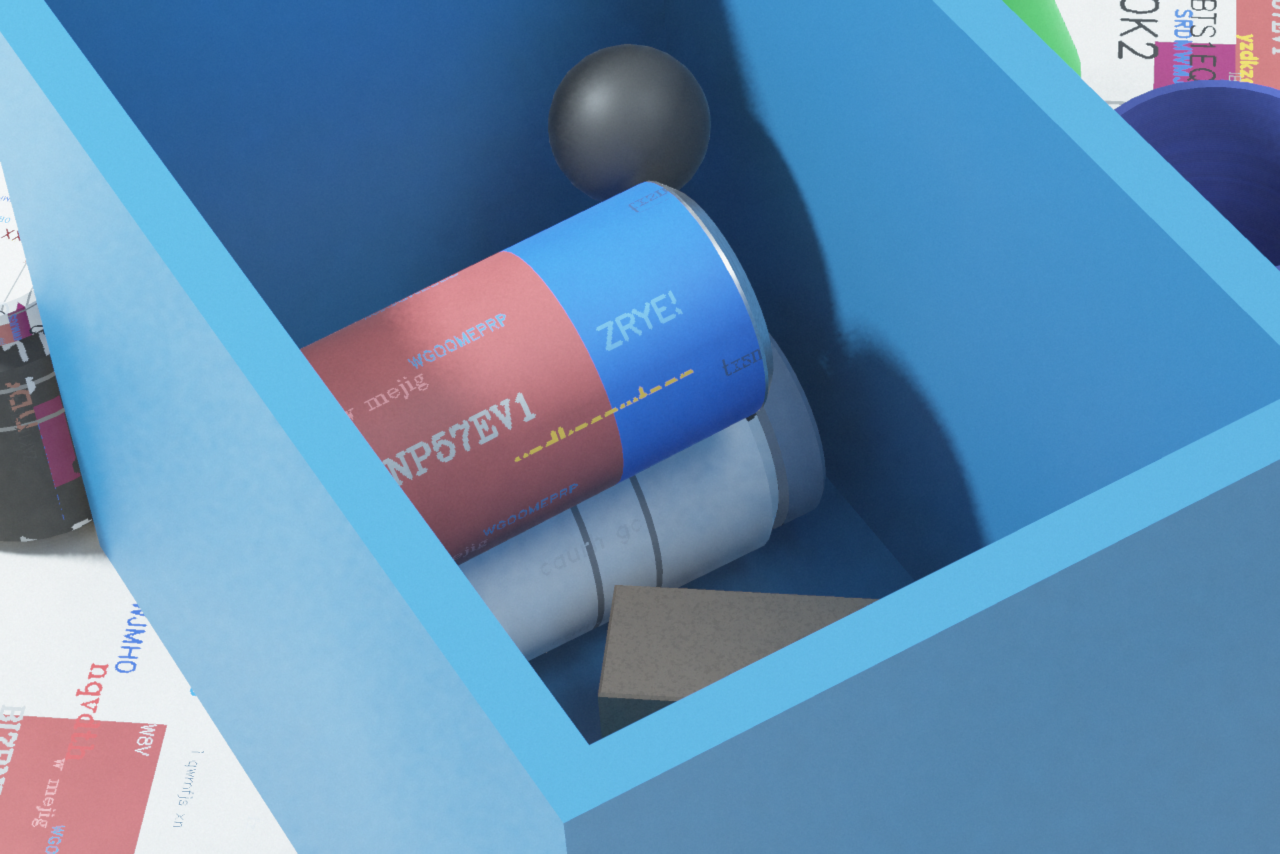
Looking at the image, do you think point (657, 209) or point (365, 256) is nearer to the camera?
point (657, 209)

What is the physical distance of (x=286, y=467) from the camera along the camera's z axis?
744 millimetres

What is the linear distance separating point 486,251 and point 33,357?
0.131 meters

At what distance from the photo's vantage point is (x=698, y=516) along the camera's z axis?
0.934m

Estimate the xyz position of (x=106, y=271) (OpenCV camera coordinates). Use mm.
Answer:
(-126, -37, 828)

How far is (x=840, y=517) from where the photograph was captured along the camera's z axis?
3.255 ft

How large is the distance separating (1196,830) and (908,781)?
4.34 inches

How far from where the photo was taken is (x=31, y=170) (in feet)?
2.815

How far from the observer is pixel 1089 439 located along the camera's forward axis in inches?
32.88

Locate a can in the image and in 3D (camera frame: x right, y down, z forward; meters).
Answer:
(555, 366), at (-0.021, -0.015, 0.858)

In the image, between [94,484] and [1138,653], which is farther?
[94,484]

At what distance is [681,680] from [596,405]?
0.083 meters

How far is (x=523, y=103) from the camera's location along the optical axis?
0.957 meters

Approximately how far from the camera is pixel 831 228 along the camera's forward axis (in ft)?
3.025

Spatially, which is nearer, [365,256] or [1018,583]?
[1018,583]

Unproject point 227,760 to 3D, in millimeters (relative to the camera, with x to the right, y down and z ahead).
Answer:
(-112, 90, 950)

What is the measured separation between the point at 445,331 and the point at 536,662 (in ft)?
0.450

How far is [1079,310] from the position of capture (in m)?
0.811
